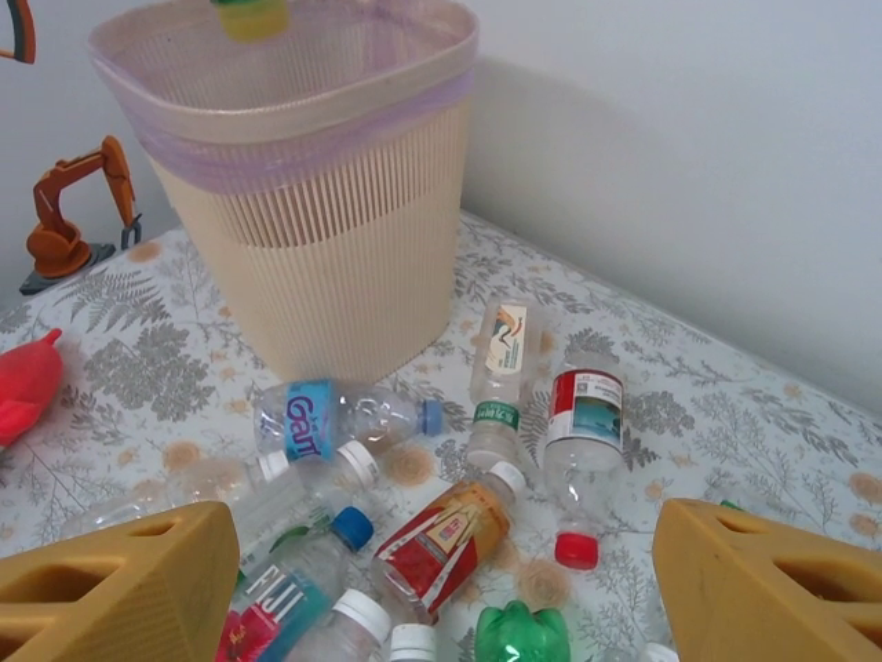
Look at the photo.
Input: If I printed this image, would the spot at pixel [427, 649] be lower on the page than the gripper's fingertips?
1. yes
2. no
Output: 1.
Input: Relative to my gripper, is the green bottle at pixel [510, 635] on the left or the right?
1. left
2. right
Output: 2.
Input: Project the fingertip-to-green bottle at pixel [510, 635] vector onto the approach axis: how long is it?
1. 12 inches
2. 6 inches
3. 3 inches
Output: 2.
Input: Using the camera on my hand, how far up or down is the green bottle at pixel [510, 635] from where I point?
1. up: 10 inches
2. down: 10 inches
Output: 2.
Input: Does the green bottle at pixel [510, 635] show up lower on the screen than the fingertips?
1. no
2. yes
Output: 2.
